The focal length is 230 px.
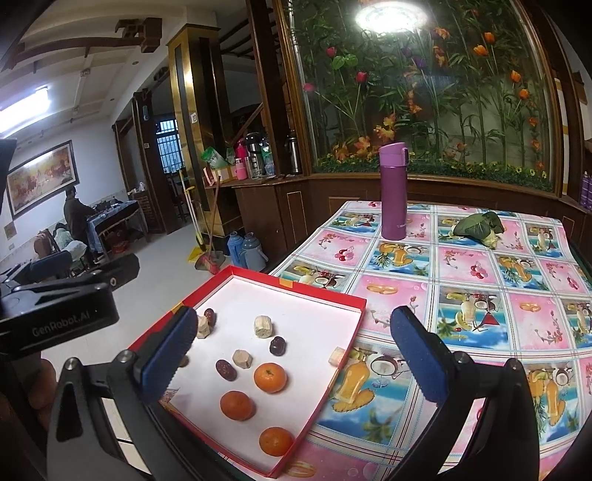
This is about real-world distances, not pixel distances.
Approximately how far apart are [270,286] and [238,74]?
15.555ft

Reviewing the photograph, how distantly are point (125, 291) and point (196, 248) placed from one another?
98.7 centimetres

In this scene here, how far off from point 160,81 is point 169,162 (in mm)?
2704

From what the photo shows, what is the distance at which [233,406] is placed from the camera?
17.8cm

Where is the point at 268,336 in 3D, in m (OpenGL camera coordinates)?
(-0.034, -0.126, -0.290)

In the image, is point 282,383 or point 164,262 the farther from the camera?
point 164,262

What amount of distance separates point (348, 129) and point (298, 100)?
401 mm

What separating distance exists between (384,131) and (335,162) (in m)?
0.416

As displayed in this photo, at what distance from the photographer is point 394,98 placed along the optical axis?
106.1 centimetres

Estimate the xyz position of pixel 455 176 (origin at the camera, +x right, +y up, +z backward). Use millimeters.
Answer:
(970, 404, -1064)

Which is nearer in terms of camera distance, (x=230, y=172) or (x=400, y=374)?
(x=400, y=374)

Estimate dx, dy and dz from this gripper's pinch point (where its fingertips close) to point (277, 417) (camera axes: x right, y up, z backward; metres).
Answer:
(-0.018, -0.145, -0.056)

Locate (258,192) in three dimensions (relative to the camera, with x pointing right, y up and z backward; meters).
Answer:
(-0.263, 0.383, -1.659)

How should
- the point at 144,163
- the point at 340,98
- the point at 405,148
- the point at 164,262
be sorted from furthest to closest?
the point at 144,163, the point at 164,262, the point at 340,98, the point at 405,148

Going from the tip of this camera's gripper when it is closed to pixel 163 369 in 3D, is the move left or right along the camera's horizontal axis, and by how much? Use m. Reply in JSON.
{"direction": "left", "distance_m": 0.051}

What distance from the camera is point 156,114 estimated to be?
386.3 cm

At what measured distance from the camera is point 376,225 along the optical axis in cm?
59.1

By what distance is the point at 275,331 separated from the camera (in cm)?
30.3

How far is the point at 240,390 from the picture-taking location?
218 mm

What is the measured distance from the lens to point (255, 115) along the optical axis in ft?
5.964

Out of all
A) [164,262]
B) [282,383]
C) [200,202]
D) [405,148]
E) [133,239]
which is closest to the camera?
[282,383]

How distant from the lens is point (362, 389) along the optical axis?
20.8 centimetres

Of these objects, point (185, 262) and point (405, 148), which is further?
point (185, 262)

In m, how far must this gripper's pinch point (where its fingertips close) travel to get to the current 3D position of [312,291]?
0.225

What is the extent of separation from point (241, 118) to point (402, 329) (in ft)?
19.274

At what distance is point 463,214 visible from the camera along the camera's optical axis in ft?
1.647

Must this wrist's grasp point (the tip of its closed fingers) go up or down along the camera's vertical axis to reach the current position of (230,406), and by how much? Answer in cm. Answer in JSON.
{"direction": "down", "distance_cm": 12.5}
